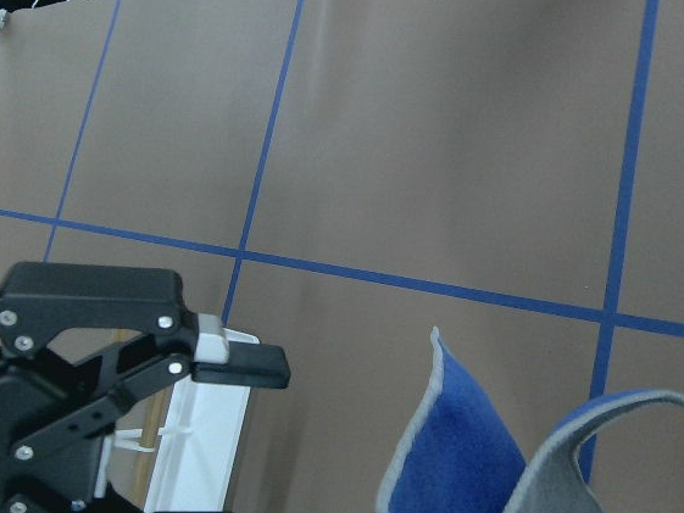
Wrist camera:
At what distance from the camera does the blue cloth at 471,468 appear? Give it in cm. I'd say 23.1 cm.
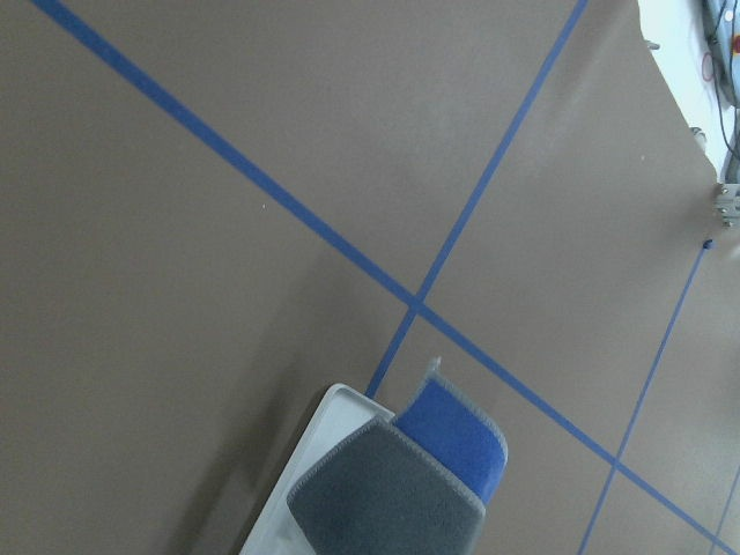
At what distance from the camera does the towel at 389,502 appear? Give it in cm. I'd say 31.2 cm.
